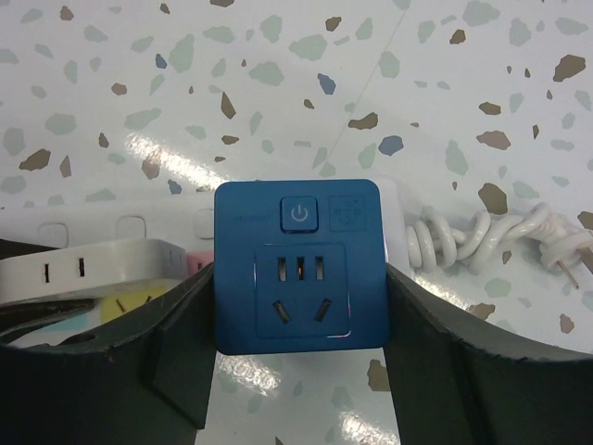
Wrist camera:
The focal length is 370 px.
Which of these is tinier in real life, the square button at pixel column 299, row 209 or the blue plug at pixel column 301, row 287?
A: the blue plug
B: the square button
B: the square button

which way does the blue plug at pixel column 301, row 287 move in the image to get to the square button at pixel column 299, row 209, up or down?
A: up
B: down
A: up

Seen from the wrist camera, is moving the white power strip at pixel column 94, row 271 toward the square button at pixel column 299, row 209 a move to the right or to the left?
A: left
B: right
B: right

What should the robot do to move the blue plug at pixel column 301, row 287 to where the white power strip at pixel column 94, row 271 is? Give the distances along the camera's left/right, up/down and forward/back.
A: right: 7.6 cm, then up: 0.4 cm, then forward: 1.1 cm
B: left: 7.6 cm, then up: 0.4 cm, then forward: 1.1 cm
B: left: 7.6 cm, then up: 0.4 cm, then forward: 1.1 cm

